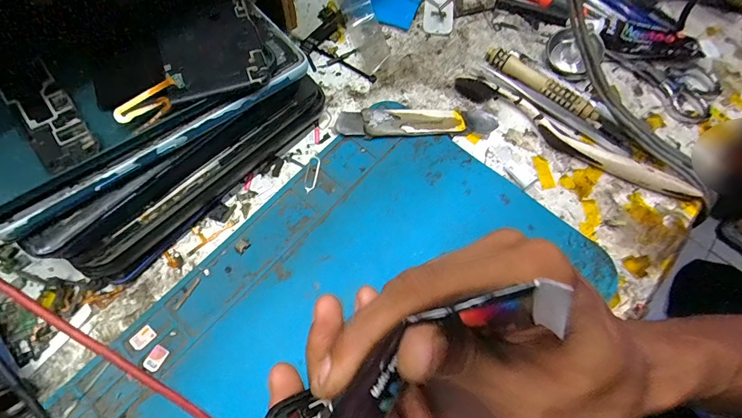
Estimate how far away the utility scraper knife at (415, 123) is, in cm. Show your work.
Edges: (333, 123), (498, 123)
True size across the line of sight ≈ 11.7 cm
Size in the image = 498 − 333 = 165 px
Focal length ≈ 370 px
Distance from the camera = focal length × true size / size in the image = 370 × 11.7 / 165 = 26.2 cm
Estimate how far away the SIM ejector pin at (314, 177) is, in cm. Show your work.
Edges: (316, 156), (307, 192)
True size across the line of sight ≈ 2.5 cm
Size in the image = √((316 − 307)² + (192 − 156)²) = 37 px
Distance from the camera = focal length × true size / size in the image = 370 × 2.5 / 37 = 25.0 cm
